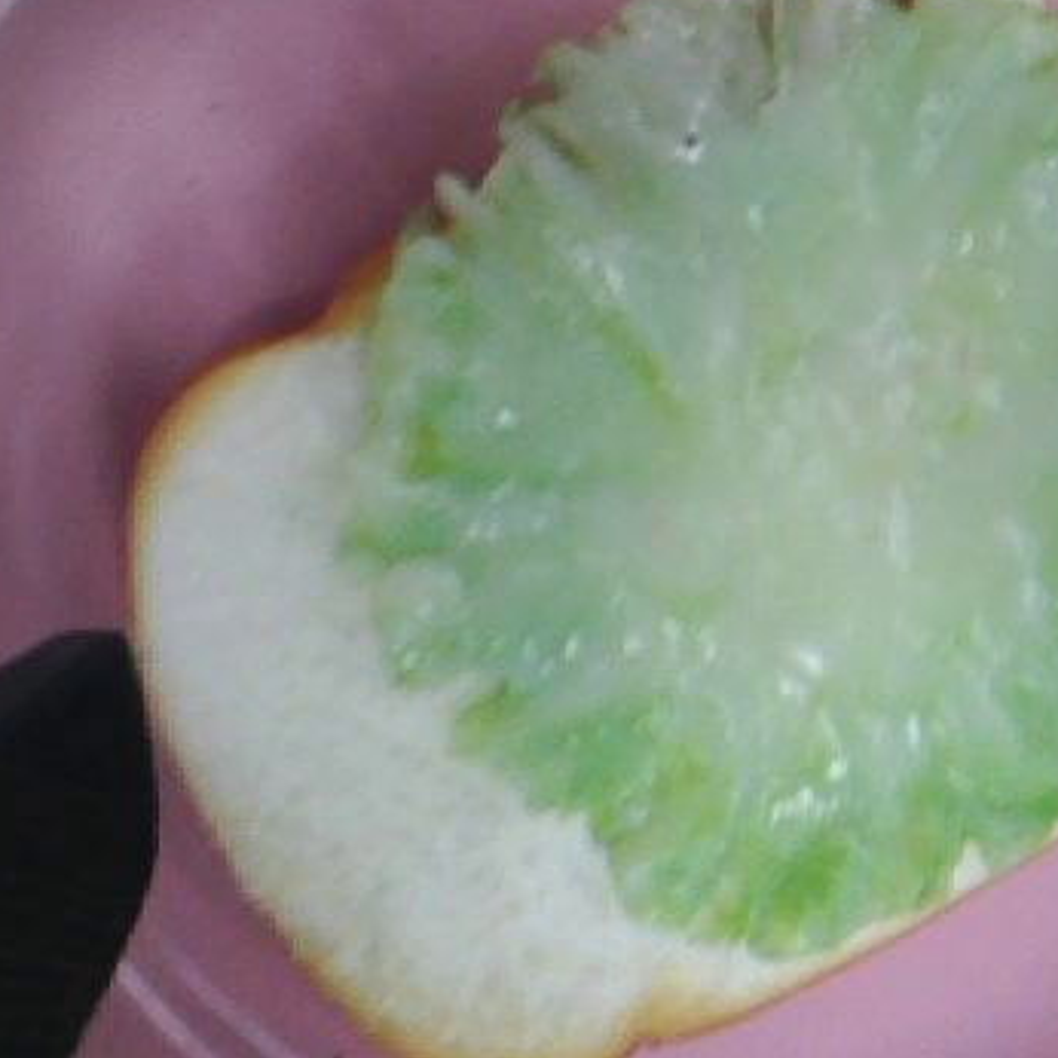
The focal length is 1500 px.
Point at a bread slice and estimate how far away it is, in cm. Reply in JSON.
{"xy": [447, 906], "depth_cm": 17.2}
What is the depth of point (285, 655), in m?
0.163
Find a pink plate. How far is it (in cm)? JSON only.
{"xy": [215, 77], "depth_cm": 17.7}
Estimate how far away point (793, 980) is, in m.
0.183
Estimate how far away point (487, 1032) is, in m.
0.174
